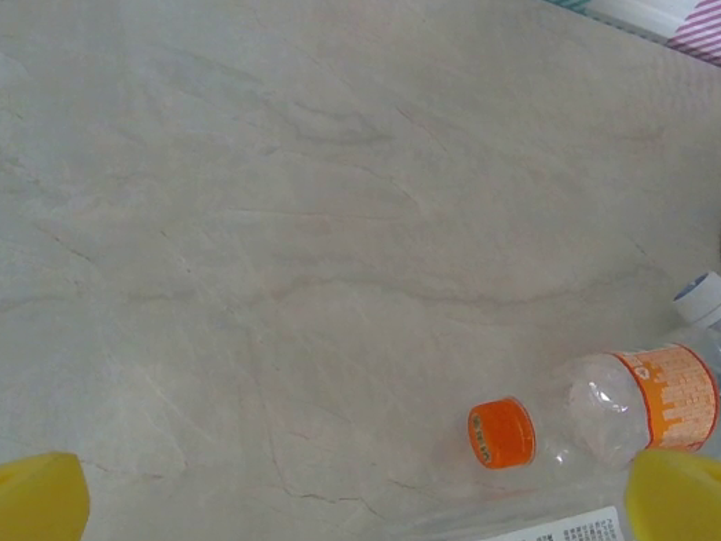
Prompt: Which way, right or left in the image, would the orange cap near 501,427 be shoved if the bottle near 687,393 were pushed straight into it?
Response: left

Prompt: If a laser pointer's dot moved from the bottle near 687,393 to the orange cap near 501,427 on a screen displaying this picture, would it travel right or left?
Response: left

